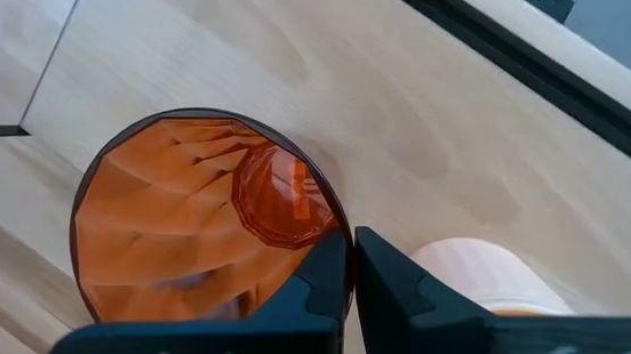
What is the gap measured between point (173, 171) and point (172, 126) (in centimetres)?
1.6

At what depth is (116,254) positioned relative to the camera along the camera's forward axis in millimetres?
122

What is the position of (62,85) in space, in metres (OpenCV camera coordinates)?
(-0.166, -0.060, 0.241)

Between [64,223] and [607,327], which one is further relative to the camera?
[64,223]

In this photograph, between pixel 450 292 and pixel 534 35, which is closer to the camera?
pixel 450 292

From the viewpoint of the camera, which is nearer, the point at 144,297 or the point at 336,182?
the point at 144,297

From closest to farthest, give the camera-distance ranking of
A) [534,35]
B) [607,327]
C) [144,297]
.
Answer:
[607,327] < [144,297] < [534,35]

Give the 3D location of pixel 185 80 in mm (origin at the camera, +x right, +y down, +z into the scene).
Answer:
(-79, -59, 227)

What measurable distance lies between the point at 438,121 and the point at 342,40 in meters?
0.071

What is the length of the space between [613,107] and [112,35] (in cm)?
29.4

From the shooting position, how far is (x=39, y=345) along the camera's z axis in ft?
1.082

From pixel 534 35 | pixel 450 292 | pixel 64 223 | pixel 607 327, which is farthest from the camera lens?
pixel 64 223

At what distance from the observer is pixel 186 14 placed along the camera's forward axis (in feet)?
0.722

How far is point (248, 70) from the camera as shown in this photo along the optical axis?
0.219 m

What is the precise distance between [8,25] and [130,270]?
0.292 m

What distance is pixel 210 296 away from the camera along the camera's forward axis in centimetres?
12.6

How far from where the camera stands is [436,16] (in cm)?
20.1

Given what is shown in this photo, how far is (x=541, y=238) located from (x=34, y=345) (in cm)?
41.8

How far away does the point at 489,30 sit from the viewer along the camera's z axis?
200 mm

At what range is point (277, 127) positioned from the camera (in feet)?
0.729

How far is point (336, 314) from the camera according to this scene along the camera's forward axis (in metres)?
0.059

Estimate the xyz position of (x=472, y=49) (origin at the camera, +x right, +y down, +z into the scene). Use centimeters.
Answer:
(8.5, -6.9, 20.0)

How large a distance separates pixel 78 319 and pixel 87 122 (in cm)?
18.6
